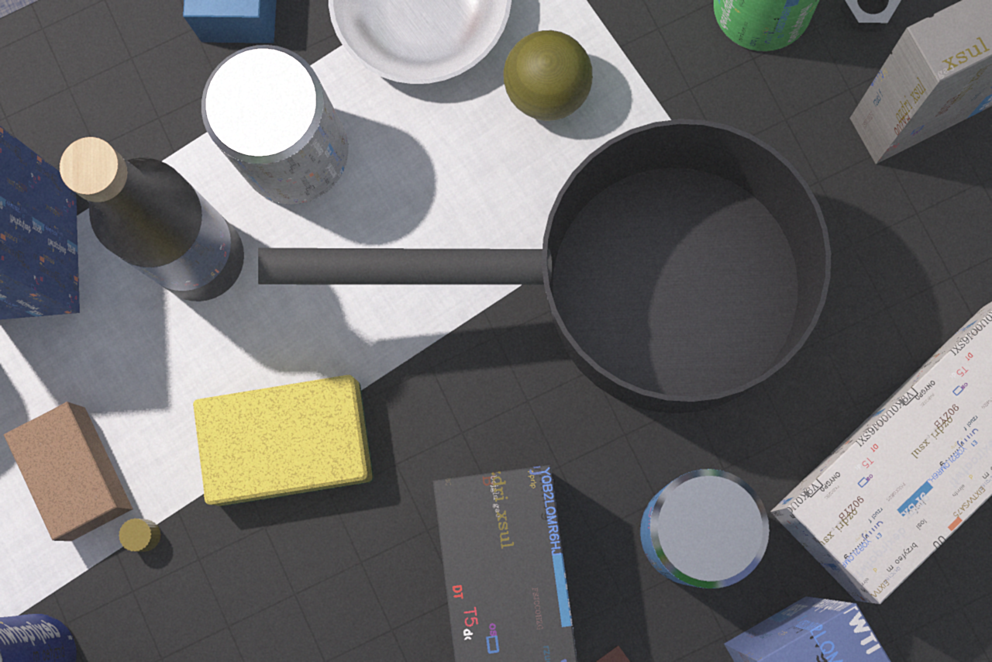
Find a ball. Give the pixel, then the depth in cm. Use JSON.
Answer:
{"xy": [548, 75], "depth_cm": 93.7}

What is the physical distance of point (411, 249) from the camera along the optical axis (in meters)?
0.874

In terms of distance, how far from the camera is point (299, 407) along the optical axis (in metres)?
0.934

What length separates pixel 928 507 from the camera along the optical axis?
0.867 metres

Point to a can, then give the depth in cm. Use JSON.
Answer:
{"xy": [705, 529], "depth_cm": 82.4}

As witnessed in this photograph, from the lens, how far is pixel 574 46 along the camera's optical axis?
3.108ft

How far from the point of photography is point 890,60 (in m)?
0.862

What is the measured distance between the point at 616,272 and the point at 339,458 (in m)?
0.216

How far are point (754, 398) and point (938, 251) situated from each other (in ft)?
0.507

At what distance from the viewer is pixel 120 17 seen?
101.7 cm

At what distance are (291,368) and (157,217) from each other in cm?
18.1

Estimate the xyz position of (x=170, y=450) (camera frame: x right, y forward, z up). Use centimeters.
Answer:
(-21.2, 96.9, -7.8)

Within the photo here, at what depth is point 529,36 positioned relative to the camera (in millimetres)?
952

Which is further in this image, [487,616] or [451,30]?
[451,30]

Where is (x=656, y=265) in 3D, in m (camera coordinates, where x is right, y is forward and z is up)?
(0.105, 0.968, 0.043)

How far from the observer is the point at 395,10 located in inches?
39.51

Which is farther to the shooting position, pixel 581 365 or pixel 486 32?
pixel 486 32

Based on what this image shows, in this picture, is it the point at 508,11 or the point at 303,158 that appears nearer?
the point at 303,158

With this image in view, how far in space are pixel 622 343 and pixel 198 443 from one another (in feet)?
0.911
